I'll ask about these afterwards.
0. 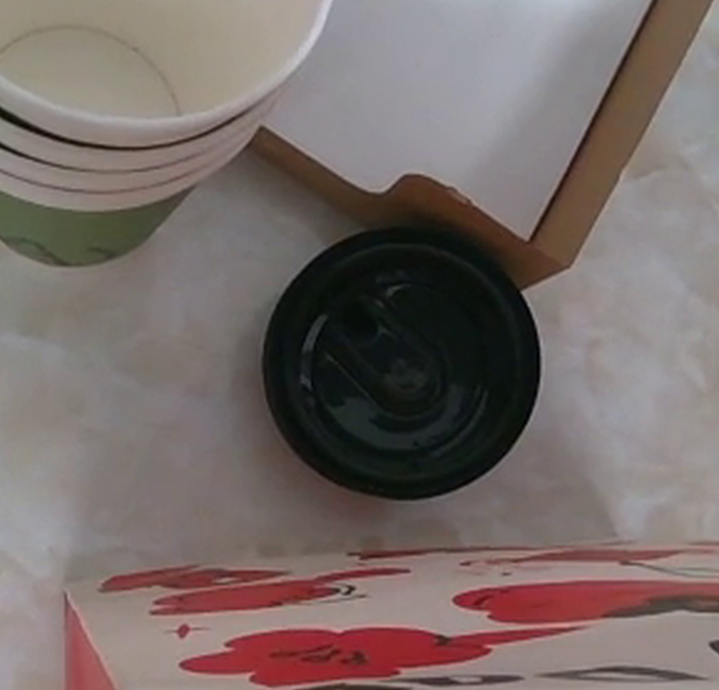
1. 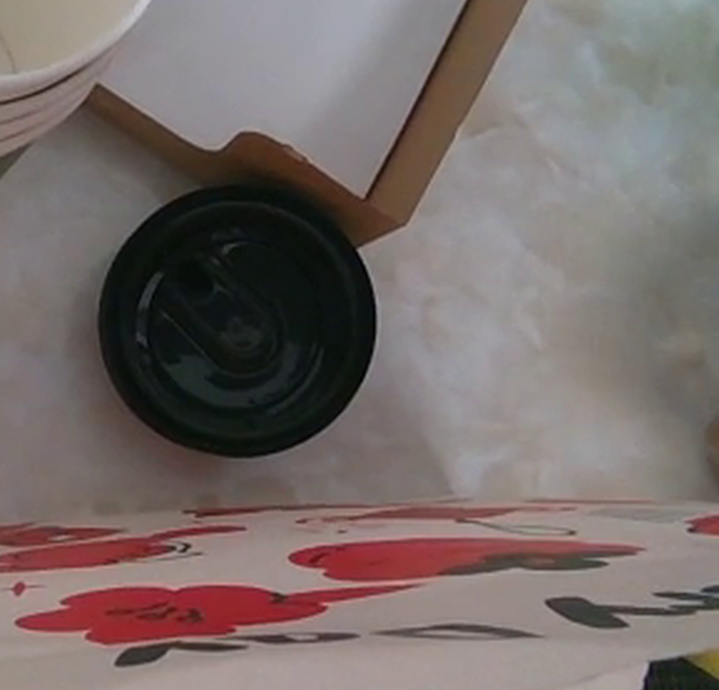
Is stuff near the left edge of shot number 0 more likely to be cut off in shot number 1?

yes

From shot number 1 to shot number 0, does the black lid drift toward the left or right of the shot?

right

